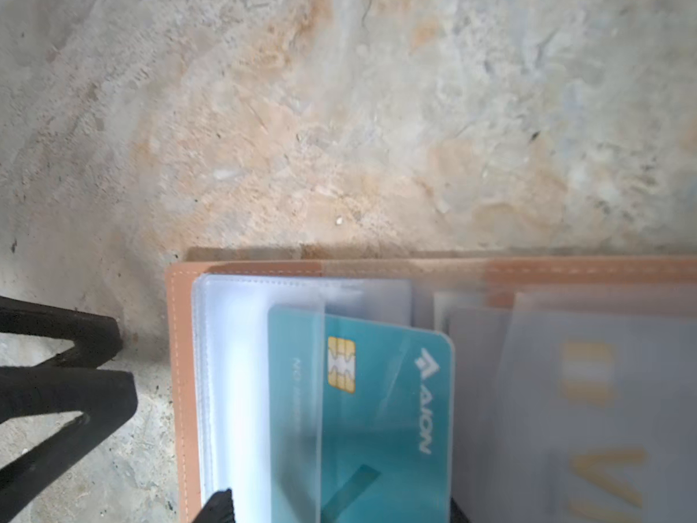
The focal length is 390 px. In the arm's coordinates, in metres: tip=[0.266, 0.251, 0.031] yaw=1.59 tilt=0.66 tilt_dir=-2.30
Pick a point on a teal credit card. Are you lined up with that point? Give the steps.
Teal credit card: at (385, 458)
Going straight down, the gripper lands at: (332, 508)
Offset right in the picture ~ 0.016 m
Offset up in the picture ~ 0.018 m
Picture right, in the arm's axes = (cos(yaw), sin(yaw)) = (cos(1.59), sin(1.59)) = (-0.019, 1.000)
Picture up, in the arm's axes = (-sin(yaw), cos(yaw)) = (-1.000, -0.019)
Move = offset right * picture right + offset up * picture up = 0.016 * (-0.019, 1.000) + 0.018 * (-1.000, -0.019) = (-0.018, 0.016) m
Target = tip + move = (0.266, 0.251) + (-0.018, 0.016) = (0.248, 0.267) m
Distance to move = sqrt((-0.018)**2 + 0.016**2) = 0.024 m
Lined up (within 0.02 m)? 0.024 >= 0.02, so no
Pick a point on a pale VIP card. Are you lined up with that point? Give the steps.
Pale VIP card: at (662, 428)
Going straight down, the gripper lands at: (332, 508)
Offset right in the picture ~ 0.065 m
Offset up in the picture ~ 0.027 m
Picture right, in the arm's axes = (cos(yaw), sin(yaw)) = (cos(1.59), sin(1.59)) = (-0.019, 1.000)
Picture up, in the arm's axes = (-sin(yaw), cos(yaw)) = (-1.000, -0.019)
Move = offset right * picture right + offset up * picture up = 0.065 * (-0.019, 1.000) + 0.027 * (-1.000, -0.019) = (-0.028, 0.064) m
Target = tip + move = (0.266, 0.251) + (-0.028, 0.064) = (0.238, 0.315) m
Distance to move = sqrt((-0.028)**2 + 0.064**2) = 0.070 m
Lined up (within 0.02 m)? 0.070 >= 0.02, so no
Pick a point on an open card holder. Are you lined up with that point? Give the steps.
Open card holder: at (181, 398)
Going straight down, the gripper lands at: (332, 508)
Offset right in the picture ~ -0.074 m
Offset up in the picture ~ 0.008 m
Picture right, in the arm's axes = (cos(yaw), sin(yaw)) = (cos(1.59), sin(1.59)) = (-0.019, 1.000)
Picture up, in the arm's axes = (-sin(yaw), cos(yaw)) = (-1.000, -0.019)
Move = offset right * picture right + offset up * picture up = -0.074 * (-0.019, 1.000) + 0.008 * (-1.000, -0.019) = (-0.007, -0.074) m
Target = tip + move = (0.266, 0.251) + (-0.007, -0.074) = (0.259, 0.177) m
Distance to move = sqrt((-0.007)**2 + (-0.074)**2) = 0.074 m
Lined up (within 0.02 m)? 0.074 >= 0.02, so no
